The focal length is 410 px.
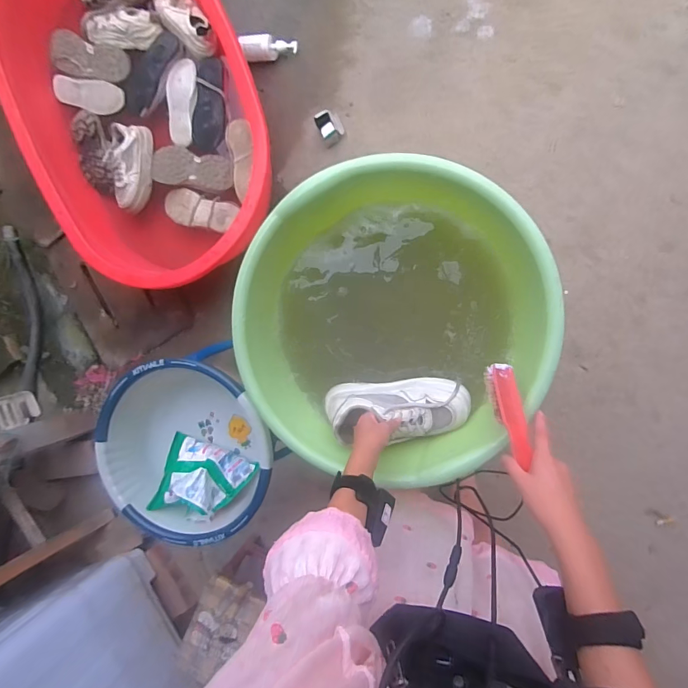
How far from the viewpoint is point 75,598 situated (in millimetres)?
1112

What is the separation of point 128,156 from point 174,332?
556 millimetres

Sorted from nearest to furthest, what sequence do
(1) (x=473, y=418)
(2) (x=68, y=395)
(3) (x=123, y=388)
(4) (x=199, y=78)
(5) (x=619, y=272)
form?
(1) (x=473, y=418), (3) (x=123, y=388), (5) (x=619, y=272), (4) (x=199, y=78), (2) (x=68, y=395)

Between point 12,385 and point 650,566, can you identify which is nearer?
point 650,566

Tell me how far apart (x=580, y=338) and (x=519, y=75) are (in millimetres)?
720

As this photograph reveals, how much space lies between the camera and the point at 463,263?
657 millimetres

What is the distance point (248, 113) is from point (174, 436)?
2.631ft

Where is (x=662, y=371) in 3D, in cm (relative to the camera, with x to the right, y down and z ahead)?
(90.6, 8.2, 111.6)

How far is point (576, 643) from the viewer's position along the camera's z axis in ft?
1.15

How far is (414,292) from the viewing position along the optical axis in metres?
0.69

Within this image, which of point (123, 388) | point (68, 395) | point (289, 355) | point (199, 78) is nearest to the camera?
point (289, 355)

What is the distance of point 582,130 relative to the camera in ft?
3.60

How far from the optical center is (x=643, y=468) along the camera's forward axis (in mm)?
1149

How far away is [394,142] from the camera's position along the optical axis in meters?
1.19

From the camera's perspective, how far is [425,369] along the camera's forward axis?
70.0 centimetres

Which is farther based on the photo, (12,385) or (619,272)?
(12,385)

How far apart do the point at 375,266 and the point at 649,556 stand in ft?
4.09

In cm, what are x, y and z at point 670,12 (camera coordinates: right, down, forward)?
(85.1, -85.7, 107.0)

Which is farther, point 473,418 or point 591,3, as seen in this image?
point 591,3

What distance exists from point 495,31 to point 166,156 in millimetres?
989

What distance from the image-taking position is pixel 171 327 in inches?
57.56

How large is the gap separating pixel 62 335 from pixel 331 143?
116.2 cm

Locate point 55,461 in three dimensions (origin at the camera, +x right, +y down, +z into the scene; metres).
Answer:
(-0.996, 0.413, 1.424)
